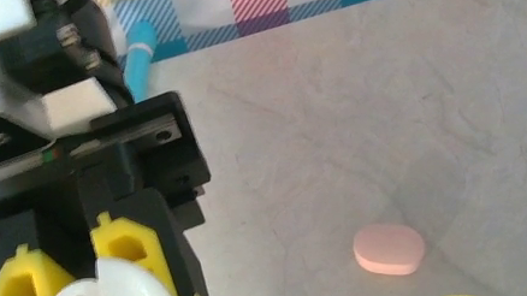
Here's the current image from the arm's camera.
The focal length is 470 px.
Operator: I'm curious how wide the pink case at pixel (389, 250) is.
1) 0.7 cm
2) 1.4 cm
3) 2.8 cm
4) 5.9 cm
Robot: 4)
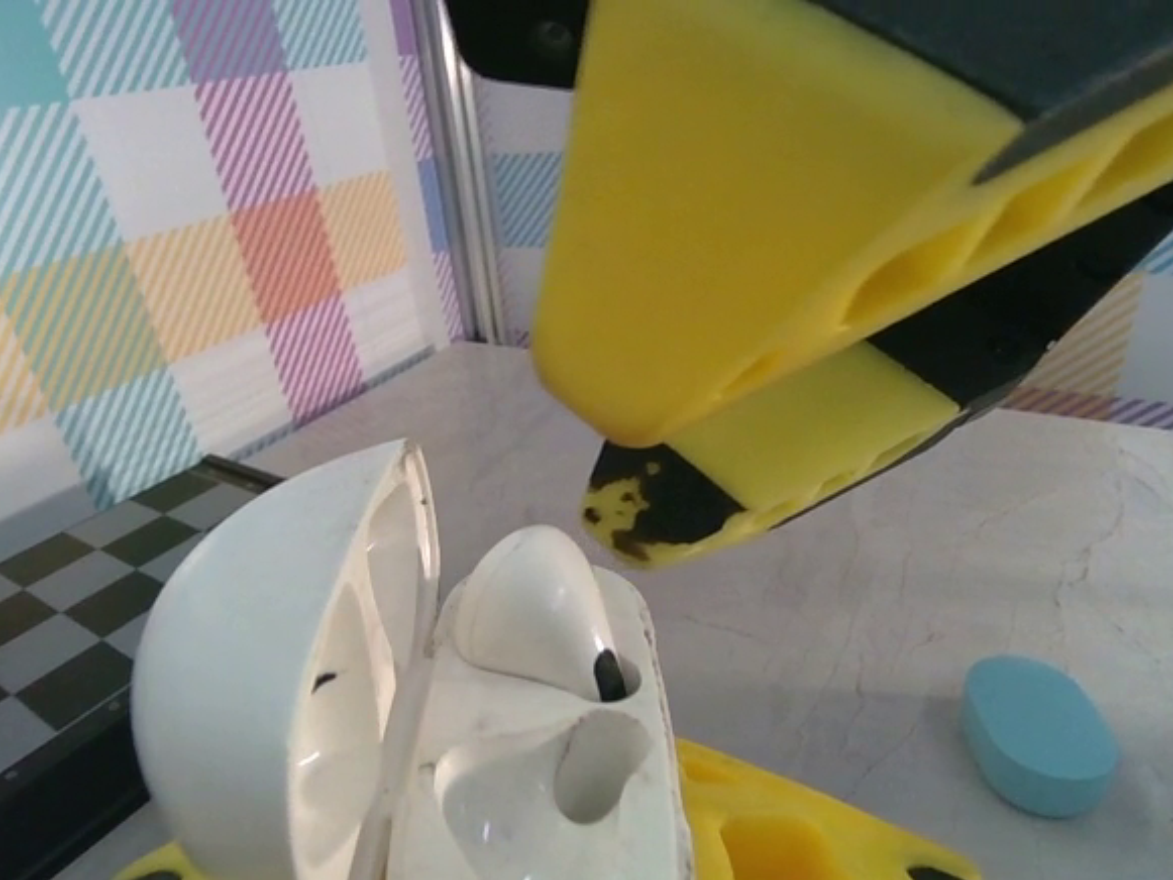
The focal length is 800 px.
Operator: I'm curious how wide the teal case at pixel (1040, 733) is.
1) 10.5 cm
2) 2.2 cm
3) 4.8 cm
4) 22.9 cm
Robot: 3)
